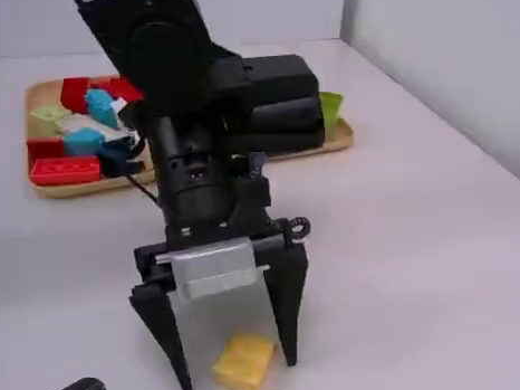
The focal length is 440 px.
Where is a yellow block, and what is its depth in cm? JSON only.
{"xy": [240, 368], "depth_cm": 29.9}
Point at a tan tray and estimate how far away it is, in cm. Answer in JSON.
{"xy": [44, 92], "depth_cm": 59.0}
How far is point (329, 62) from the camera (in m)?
0.79
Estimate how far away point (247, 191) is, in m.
0.27
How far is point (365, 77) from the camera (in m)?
0.75
